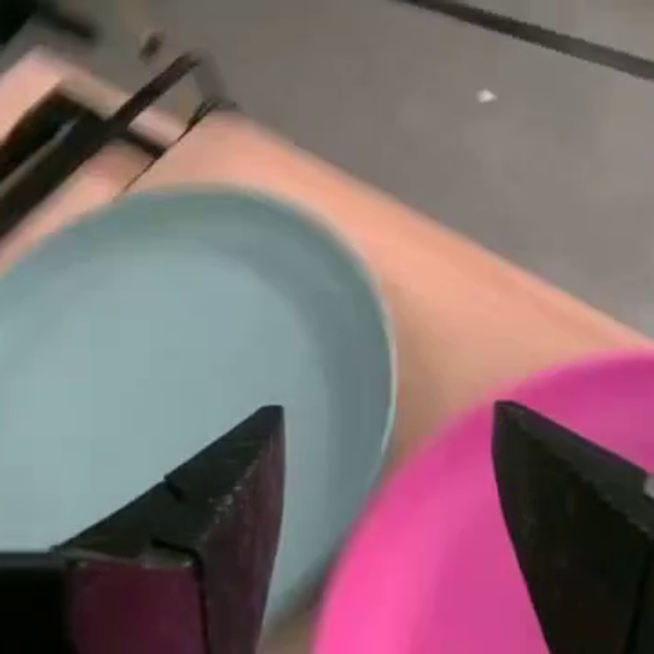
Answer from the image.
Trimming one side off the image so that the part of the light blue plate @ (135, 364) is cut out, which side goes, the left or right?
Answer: left
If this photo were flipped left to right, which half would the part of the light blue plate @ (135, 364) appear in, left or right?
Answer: right
